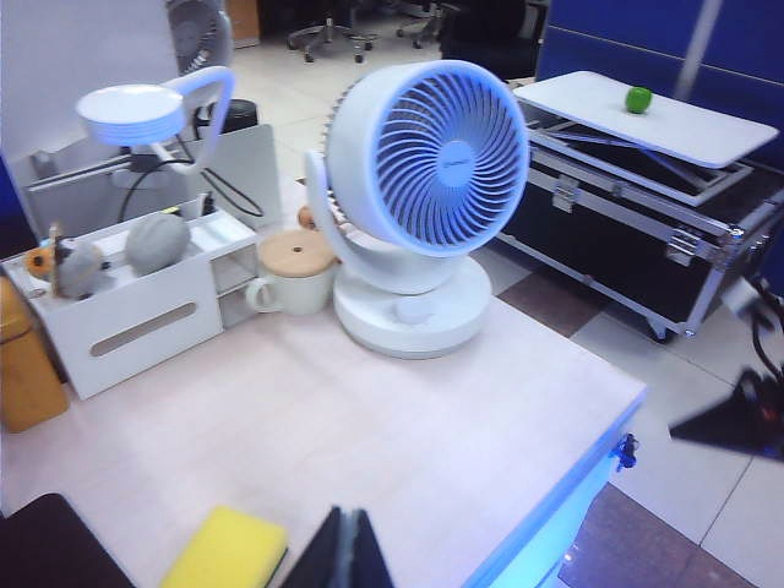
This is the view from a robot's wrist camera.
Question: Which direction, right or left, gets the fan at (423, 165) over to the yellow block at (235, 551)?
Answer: left

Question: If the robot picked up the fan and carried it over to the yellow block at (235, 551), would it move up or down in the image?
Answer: down

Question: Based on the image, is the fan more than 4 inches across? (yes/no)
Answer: yes

